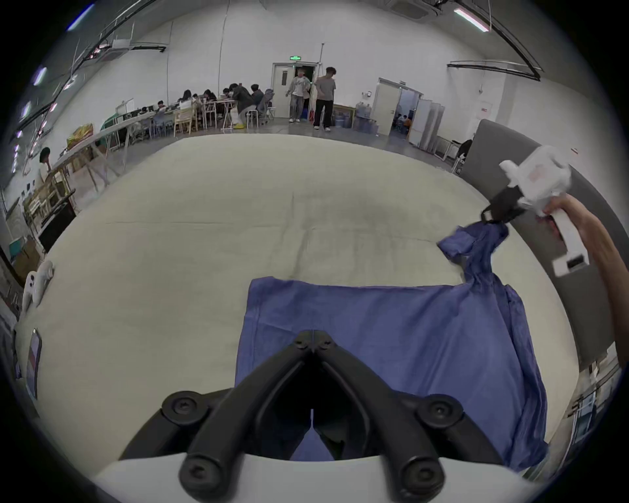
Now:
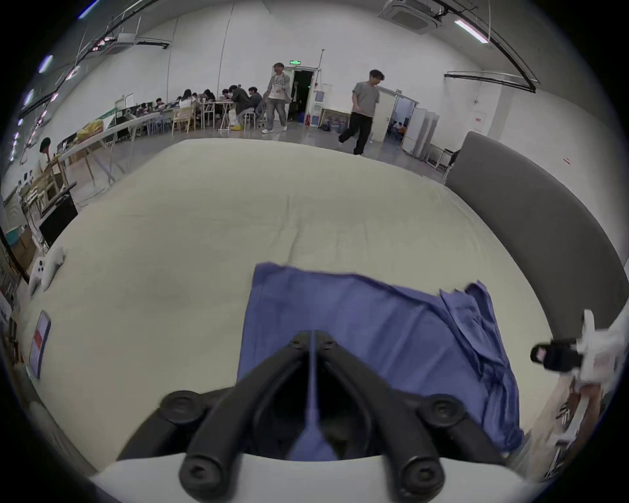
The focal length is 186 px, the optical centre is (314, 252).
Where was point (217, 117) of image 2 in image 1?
[219, 117]
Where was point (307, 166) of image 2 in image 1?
[312, 158]
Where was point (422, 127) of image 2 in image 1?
[428, 119]
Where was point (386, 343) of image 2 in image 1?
[416, 375]
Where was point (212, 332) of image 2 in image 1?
[196, 368]
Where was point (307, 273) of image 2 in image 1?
[315, 287]
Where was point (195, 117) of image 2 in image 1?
[196, 117]
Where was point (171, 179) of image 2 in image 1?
[163, 180]
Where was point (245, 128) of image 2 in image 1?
[248, 127]
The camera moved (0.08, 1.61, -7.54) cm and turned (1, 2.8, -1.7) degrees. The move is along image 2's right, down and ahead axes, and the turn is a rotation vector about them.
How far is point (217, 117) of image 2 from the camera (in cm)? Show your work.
Same point in image 1: (219, 117)
Lens distortion: too large to triangulate
Depth ≈ 369.9 cm
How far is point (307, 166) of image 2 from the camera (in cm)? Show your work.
Same point in image 1: (312, 158)
Lens distortion: too large to triangulate
Depth ≈ 73.8 cm
